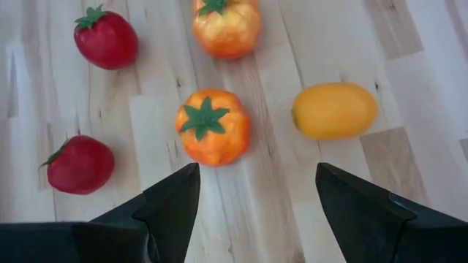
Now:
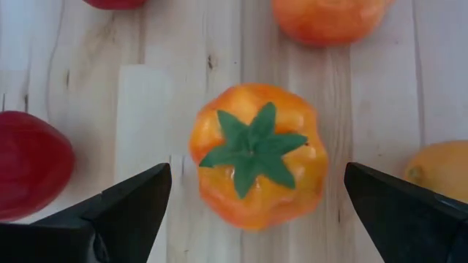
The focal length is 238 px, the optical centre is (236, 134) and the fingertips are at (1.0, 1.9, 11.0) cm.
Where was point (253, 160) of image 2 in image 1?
[204, 125]
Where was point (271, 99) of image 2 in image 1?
[209, 94]
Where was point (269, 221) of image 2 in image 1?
[221, 154]
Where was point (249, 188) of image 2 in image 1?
[203, 137]
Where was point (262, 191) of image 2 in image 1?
[210, 138]
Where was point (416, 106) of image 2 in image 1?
[297, 77]
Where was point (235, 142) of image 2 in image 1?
[194, 118]
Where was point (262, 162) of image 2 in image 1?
[208, 125]
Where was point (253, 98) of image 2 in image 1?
[200, 96]
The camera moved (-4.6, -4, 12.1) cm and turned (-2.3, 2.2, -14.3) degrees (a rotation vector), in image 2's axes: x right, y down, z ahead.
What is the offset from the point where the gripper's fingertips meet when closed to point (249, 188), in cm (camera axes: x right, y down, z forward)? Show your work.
Same point in image 1: (203, 137)
Lens distortion: small
Corrected for the turn = (203, 137) rotated by (2.3, -2.2, 14.3) degrees = (195, 118)
Disparity in y = 118 − 188 = -70 px
Pixels from centre = 118 − 134 = -16 px
Depth = (focal length × move down − pixels from centre × move ahead) / disparity = (238 × (-4) − (-16) × 12.1) / (-70) = (-952 − (-193.6)) / (-70) = -758.4 / (-70) = 10.8 cm
Right of the camera = (x − centre x) × depth / focal length = (249 − 236) × 10.8 / 238 = 0.6 cm
Down from the camera = (y − centre y) × depth / focal length = (188 − 134) × 10.8 / 238 = 2.5 cm
From the fingertips = (right, down, depth) − fingertips = (0.6, 2.5, 10.8) − (1.0, 1.9, 11.0) = (-0.4, 0.6, -0.2) cm
Would closing now pinch that exact spot? yes
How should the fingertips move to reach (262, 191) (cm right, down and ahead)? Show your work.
Same point in image 1: (210, 138)
Lens distortion: small
Corrected for the turn = (210, 138) rotated by (2.3, -2.2, 14.3) degrees = (202, 121)
Disparity in y = 121 − 191 = -70 px
Pixels from centre = 121 − 134 = -13 px
Depth = (focal length × move down − pixels from centre × move ahead) / disparity = (238 × (-4) − (-13) × 12.1) / (-70) = (-952 − (-157.3)) / (-70) = -794.7 / (-70) = 11.4 cm
Right of the camera = (x − centre x) × depth / focal length = (262 − 236) × 11.4 / 238 = 1.2 cm
Down from the camera = (y − centre y) × depth / focal length = (191 − 134) × 11.4 / 238 = 2.7 cm
From the fingertips = (right, down, depth) − fingertips = (1.2, 2.7, 11.4) − (1.0, 1.9, 11.0) = (0.2, 0.8, 0.4) cm
Would closing now pinch that exact spot? yes
